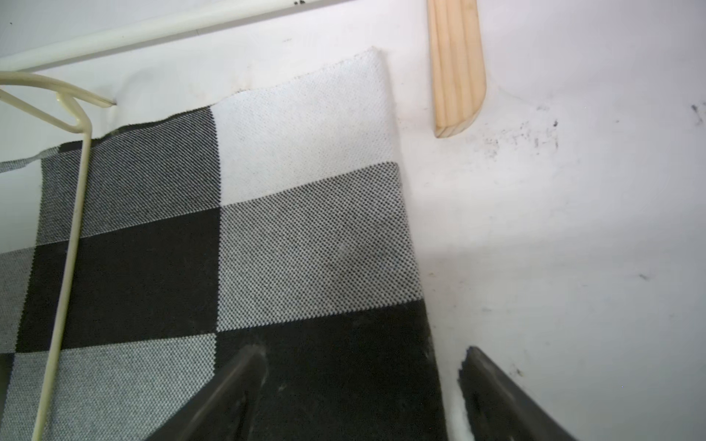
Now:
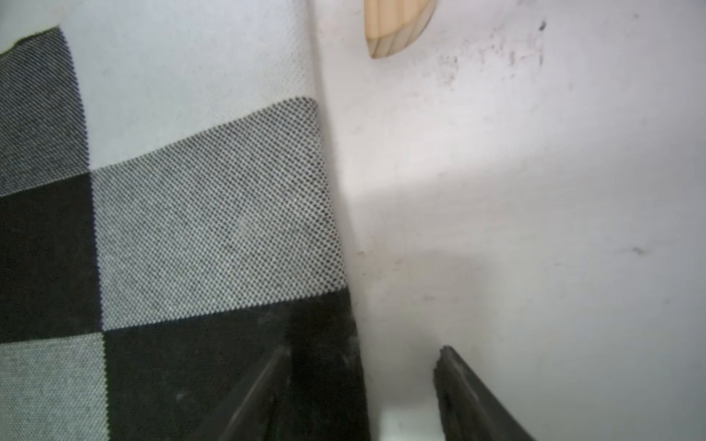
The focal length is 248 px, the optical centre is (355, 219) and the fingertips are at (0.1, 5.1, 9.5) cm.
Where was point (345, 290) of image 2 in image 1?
[423, 300]
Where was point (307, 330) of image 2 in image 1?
[393, 331]
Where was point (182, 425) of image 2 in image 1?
[282, 414]
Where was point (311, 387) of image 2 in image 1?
[397, 379]
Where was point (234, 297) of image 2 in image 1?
[333, 304]
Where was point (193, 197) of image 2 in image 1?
[303, 227]
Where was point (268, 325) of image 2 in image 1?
[361, 327]
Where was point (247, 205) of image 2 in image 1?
[346, 235]
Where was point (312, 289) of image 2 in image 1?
[398, 298]
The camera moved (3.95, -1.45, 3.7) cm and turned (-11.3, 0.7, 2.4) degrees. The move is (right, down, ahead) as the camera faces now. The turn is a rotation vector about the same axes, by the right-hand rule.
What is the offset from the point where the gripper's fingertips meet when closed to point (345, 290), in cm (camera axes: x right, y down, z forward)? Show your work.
Same point in image 1: (423, 300)
Lens distortion: small
Corrected for the turn = (423, 300) rotated by (11.3, -0.7, -2.4) degrees = (419, 246)
Shift in x = 419 - 345 = 74 px
Pixels from centre = 419 - 355 = 64 px
Depth = (focal length · move right - pixels from centre · move ahead) / shift = (248 · 3.95 - 64 · 3.7) / 74 = (979.6 - 236.8) / 74 = 742.8 / 74 = 10.0 cm
Right of the camera ≈ -0.4 cm
Down from the camera ≈ 2.7 cm
From the fingertips = (right, down, depth) - fingertips = (-0.4, 2.7, 10.0) - (0.1, 5.1, 9.5) = (-0.5, -2.4, 0.5) cm
Between the fingers? no
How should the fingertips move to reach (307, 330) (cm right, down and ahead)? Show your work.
Same point in image 1: (393, 331)
Lens distortion: small
Corrected for the turn = (393, 331) rotated by (11.3, -0.7, -2.4) degrees = (391, 275)
Shift in x = 391 - 307 = 84 px
Pixels from centre = 391 - 355 = 36 px
Depth = (focal length · move right - pixels from centre · move ahead) / shift = (248 · 3.95 - 36 · 3.7) / 84 = (979.6 - 133.2) / 84 = 846.4 / 84 = 10.1 cm
Right of the camera ≈ -2.0 cm
Down from the camera ≈ 4.2 cm
From the fingertips = (right, down, depth) - fingertips = (-2.0, 4.2, 10.1) - (0.1, 5.1, 9.5) = (-2.1, -0.9, 0.6) cm
Between the fingers? maybe
